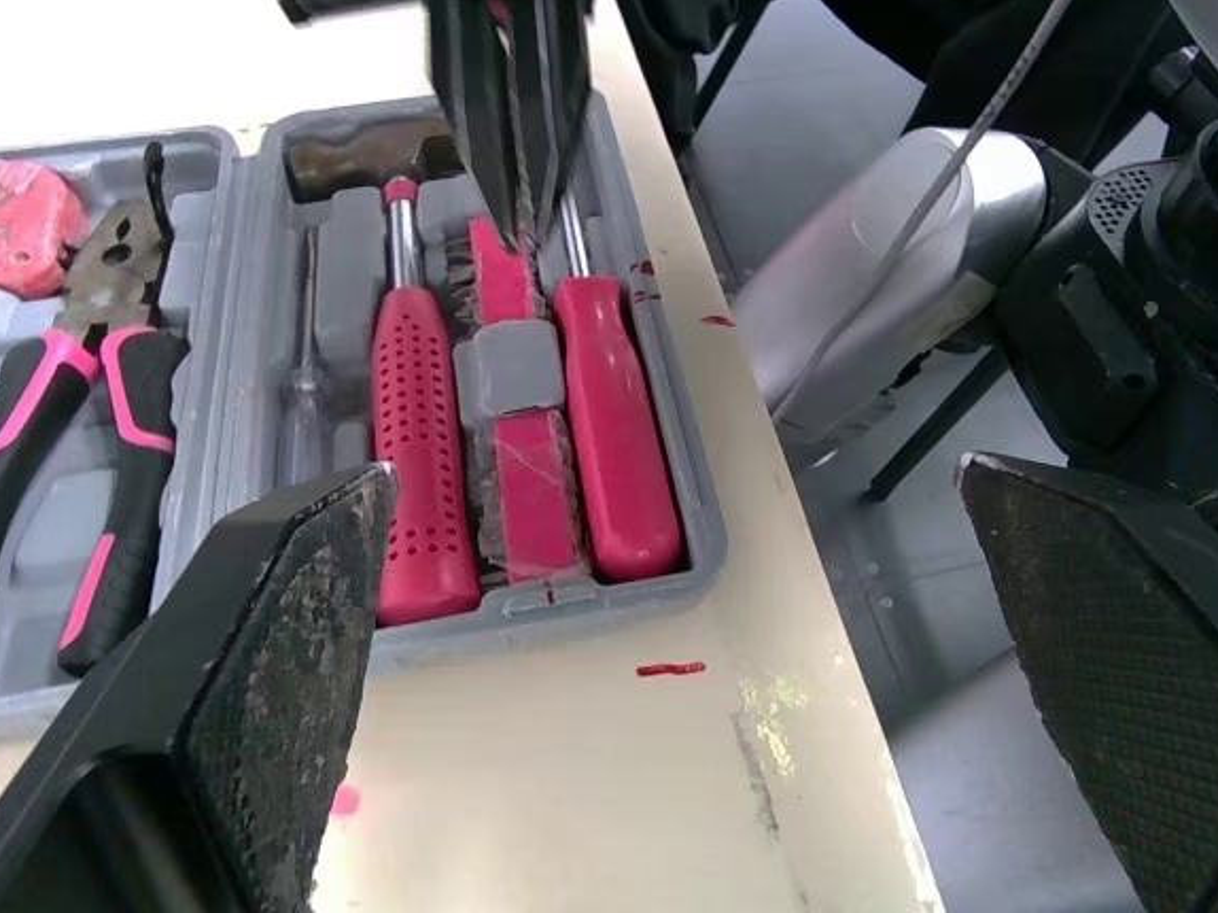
In the real world, how wide is the pink handle near (627, 487) in mm? Number only.
20

Which one's nearer, the tool case or the pink handle near (627, 487)?
pink handle

how far away is the pliers near (107, 330) from the camera in this shot
I need it in mm. Number only.
234

Report the point-to-point distance between the pliers near (107, 330) and the pink handle near (627, 487). I need it in mm. Number only.
156

